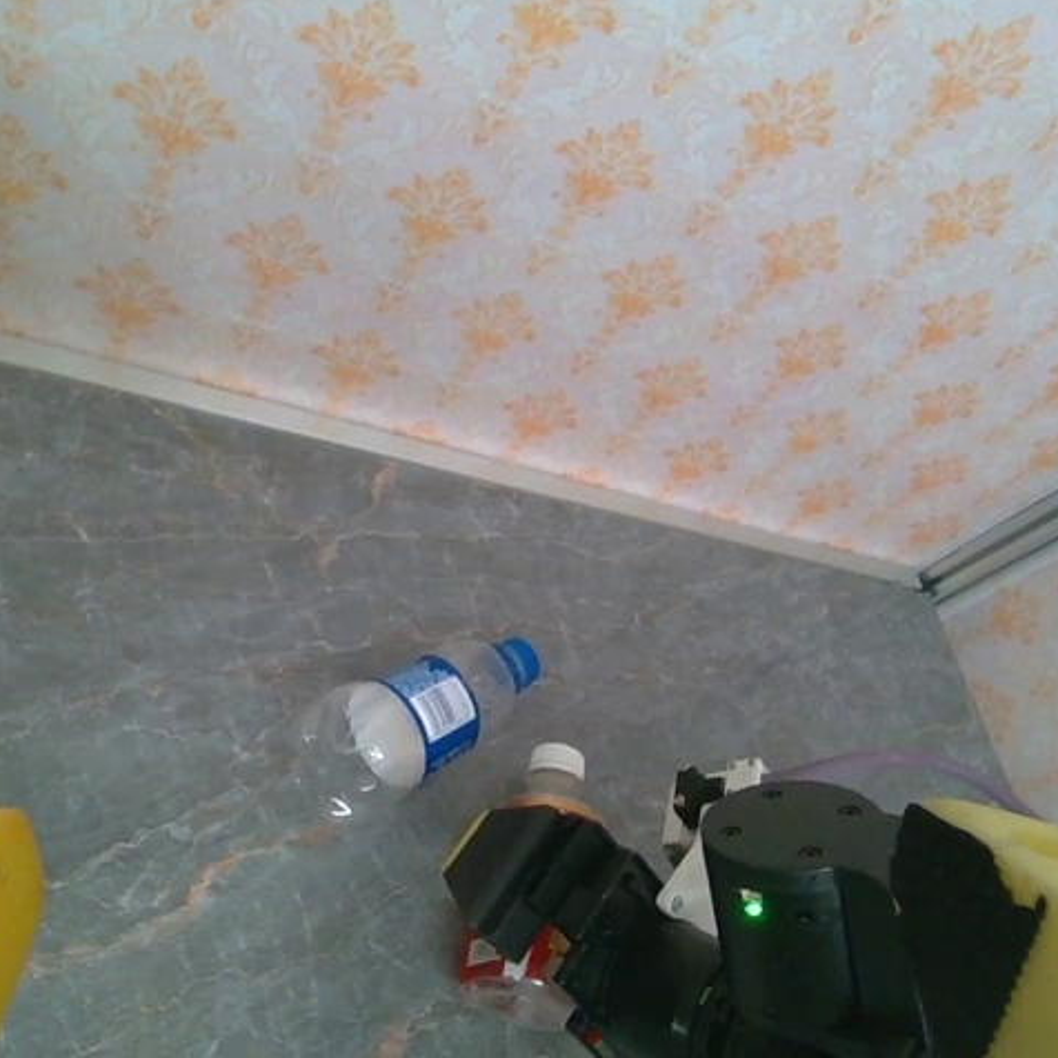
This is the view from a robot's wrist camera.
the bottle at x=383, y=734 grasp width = 5 centimeters.
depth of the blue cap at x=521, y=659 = 50 centimeters.
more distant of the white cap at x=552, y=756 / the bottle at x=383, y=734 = The white cap.
